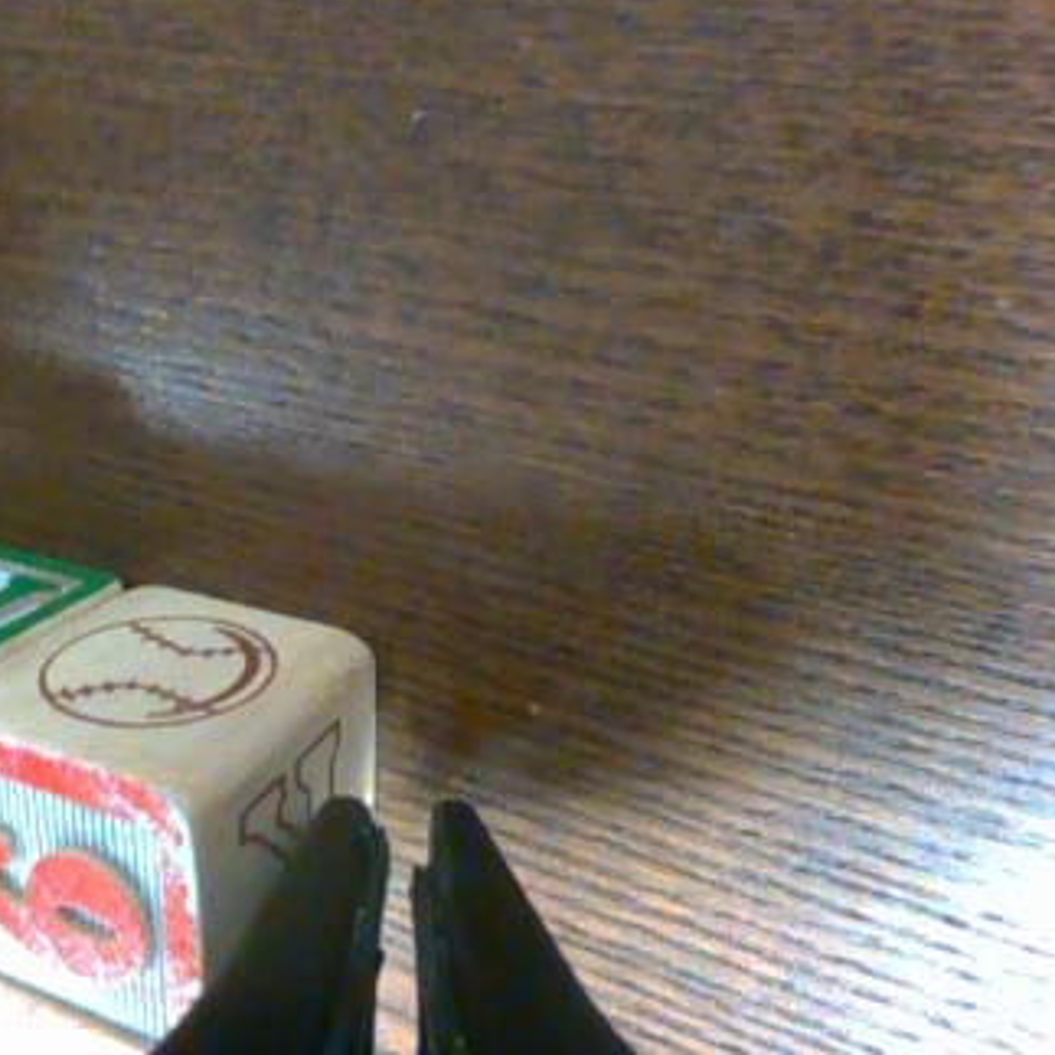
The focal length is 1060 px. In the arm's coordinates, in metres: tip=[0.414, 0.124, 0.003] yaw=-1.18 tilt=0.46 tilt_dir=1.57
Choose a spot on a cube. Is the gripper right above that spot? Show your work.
Cube: at (135, 756)
Spot straight below the gripper: (436, 792)
Error right in the image: about -0.014 m
Error up in the image: about 0.016 m
Image right, in the arm's axes = (cos(yaw), sin(yaw)) = (cos(-1.18), sin(-1.18)) = (0.381, -0.925)
Image up, in the arm's axes = (-sin(yaw), cos(yaw)) = (0.925, 0.381)
Move = error right * image right + error up * image up = -0.014 * (0.381, -0.925) + 0.016 * (0.925, 0.381) = (0.009, 0.019) m
New position = tip + move = (0.414, 0.124) + (0.009, 0.019) = (0.423, 0.143) m
Length of the move = sqrt(0.009^2 + 0.019^2) = 0.021 m
Lined up (within 0.02 m)? 0.021 >= 0.02, so no
